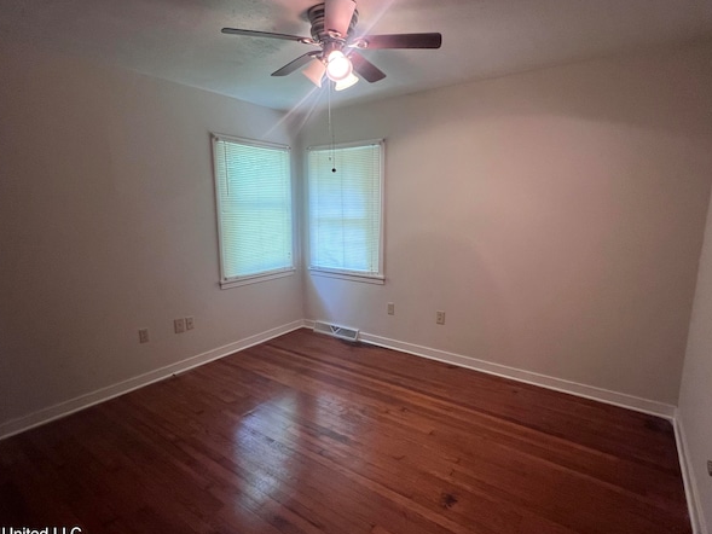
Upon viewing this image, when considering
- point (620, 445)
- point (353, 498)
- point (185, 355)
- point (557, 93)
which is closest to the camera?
point (353, 498)

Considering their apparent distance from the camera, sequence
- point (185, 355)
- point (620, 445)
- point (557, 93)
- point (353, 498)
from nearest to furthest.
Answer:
point (353, 498)
point (620, 445)
point (557, 93)
point (185, 355)

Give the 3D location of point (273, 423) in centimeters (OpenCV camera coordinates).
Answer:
(-56, 106, 239)

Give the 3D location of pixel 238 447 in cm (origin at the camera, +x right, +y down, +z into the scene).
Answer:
(-71, 109, 213)

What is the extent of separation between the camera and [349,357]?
3477 millimetres

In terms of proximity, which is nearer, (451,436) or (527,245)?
(451,436)

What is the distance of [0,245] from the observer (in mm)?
2138

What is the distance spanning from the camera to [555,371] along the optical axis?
2861mm

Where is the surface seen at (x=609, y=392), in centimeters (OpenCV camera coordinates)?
(187, 93, 266)

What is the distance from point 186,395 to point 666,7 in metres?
3.77

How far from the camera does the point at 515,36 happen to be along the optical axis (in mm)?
2135

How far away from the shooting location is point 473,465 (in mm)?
2008

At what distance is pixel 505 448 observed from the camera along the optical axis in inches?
84.9

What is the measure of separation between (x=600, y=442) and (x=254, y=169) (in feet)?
11.7

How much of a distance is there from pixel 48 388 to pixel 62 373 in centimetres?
11

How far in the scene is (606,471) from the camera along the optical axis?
1.97 m

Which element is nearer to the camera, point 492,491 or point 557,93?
point 492,491

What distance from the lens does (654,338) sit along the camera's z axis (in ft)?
8.11

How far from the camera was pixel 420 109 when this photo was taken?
319 cm

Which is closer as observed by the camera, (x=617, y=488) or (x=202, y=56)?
(x=617, y=488)

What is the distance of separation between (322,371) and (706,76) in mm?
3308

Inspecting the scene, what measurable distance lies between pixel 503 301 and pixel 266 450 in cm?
214

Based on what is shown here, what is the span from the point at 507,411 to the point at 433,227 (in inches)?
63.4
